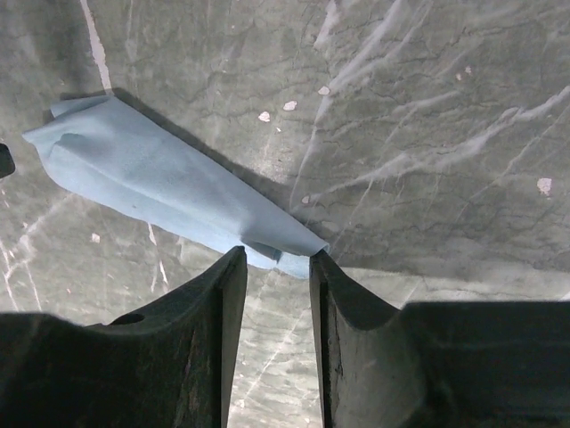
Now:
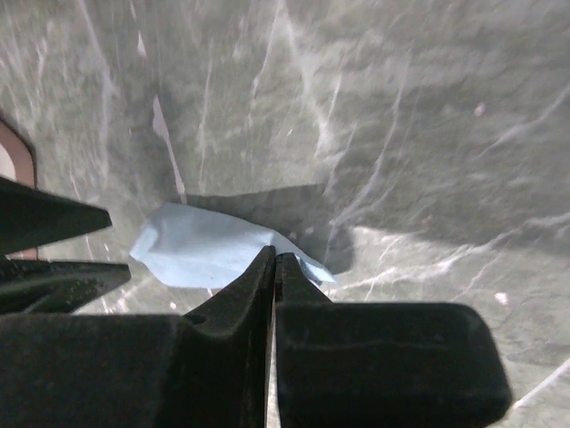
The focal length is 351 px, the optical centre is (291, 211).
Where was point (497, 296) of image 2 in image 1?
[540, 183]
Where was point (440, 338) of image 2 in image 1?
on the gripper
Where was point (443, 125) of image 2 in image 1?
out of view
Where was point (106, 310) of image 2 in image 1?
[5, 255]
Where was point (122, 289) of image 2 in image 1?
[22, 221]
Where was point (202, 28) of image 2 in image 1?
out of view
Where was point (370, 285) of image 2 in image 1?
[368, 183]
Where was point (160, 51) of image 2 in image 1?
out of view
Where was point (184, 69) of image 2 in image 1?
out of view
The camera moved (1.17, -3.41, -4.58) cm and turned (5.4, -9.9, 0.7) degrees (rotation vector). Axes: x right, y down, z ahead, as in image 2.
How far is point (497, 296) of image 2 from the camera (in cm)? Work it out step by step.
Match in image 1: (540, 183)
Lens distortion: small
With the camera's turn undone = (540, 183) rotated by (-5.4, 9.9, -0.7) degrees = (644, 211)
Parallax in x = 644 − 497 = 147 px
Pixels from centre = 644 − 291 = 353 px
Depth = (focal length × move right − pixels from centre × move ahead) ÷ parallax = (351 × 1.17 − 353 × (-4.58)) ÷ 147 = (410.67 − (-1616.74)) ÷ 147 = 2027.41 ÷ 147 = 13.8 cm
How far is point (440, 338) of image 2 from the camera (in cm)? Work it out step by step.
Match in image 1: it moves with the camera, so can't triangulate
Estimated depth ≈ 3.2 cm
